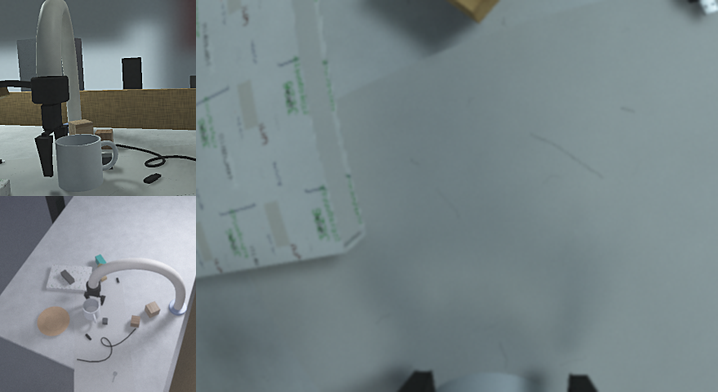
(1) In this picture, how far from the camera is the book @ (224, 103), in millimetres?
Solution: 147
(2) I need to know which of point (272, 287) and point (663, 177) is farther from the camera.
Solution: point (272, 287)
(3) Is point (413, 84) at less than 70mm from the camera? (yes/no)
Solution: no
(4) Point (407, 133) is how far from the camera, in millimetres?
Solution: 162
(5) hey which is further back, point (444, 260) or point (639, 34)
Solution: point (444, 260)
(6) What's the camera depth reading for point (357, 139), in millimetres?
Solution: 166
